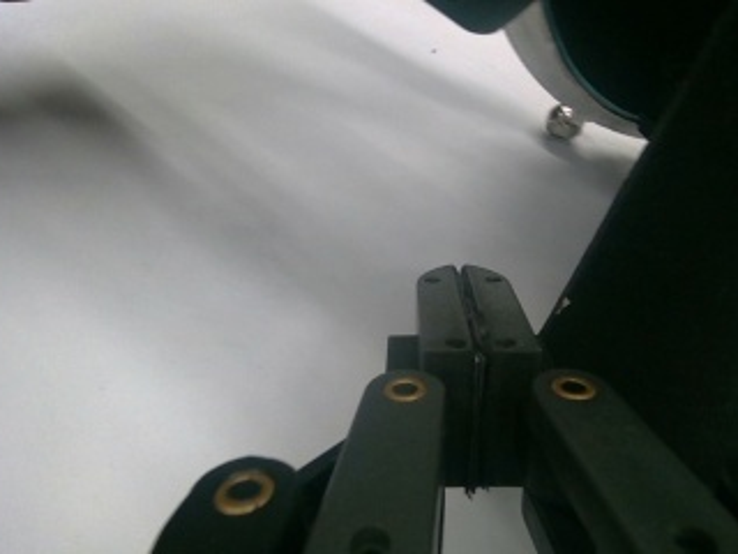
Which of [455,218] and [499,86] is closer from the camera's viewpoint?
[455,218]

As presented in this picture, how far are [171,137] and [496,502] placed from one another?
141 millimetres

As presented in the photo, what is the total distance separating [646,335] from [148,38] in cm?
20.0

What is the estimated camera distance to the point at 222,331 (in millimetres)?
124

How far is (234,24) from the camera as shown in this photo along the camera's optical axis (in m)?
0.201

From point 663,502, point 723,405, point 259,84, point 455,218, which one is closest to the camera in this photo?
point 663,502

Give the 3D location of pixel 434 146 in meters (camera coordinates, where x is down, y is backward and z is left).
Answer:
(-0.042, -0.162, -0.022)

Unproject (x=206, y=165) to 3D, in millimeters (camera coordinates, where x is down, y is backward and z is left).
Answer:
(-34, -156, 49)

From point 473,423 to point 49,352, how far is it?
0.101m

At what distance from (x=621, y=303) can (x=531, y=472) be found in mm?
28

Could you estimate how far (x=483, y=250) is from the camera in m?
0.138

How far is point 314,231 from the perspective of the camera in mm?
142

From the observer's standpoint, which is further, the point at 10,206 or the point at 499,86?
the point at 499,86

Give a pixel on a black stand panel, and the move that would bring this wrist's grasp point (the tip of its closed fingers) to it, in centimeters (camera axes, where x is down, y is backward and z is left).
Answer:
[736,287], offset (-0.5, 4.7, -3.1)

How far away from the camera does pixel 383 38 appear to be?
0.648 feet

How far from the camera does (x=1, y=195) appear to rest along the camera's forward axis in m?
0.149

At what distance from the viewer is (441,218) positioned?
0.145 m

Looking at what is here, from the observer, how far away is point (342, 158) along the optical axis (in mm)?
159
